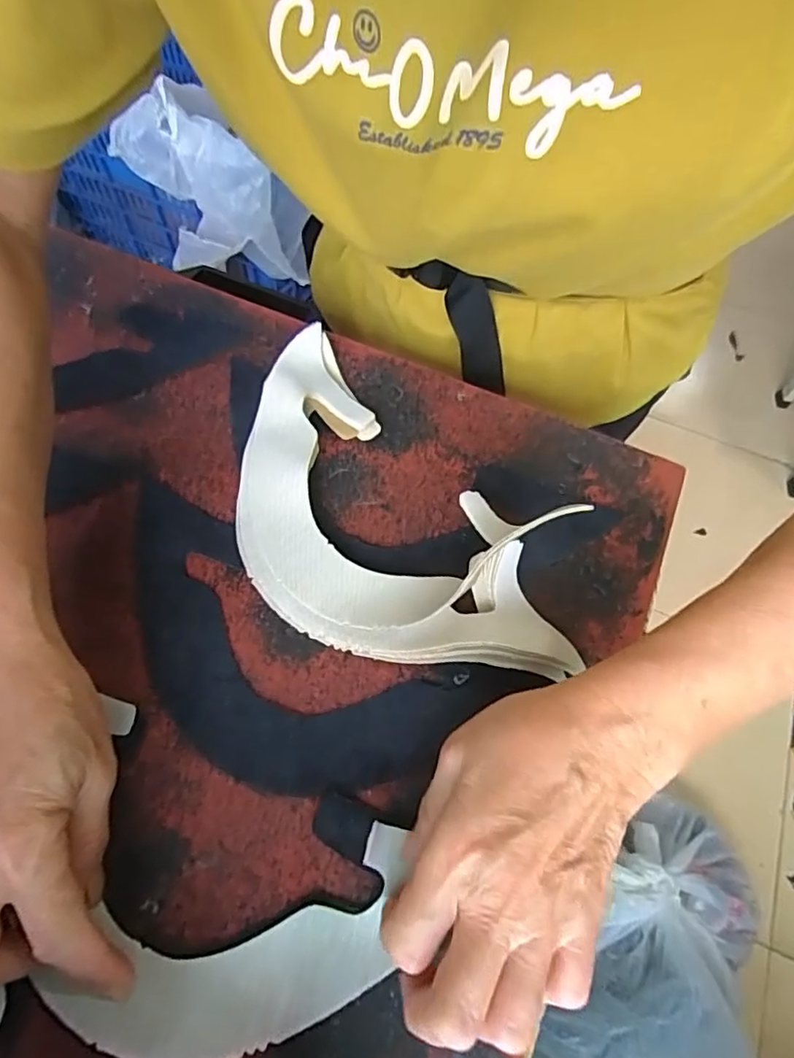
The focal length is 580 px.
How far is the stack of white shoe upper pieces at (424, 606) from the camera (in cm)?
34.4
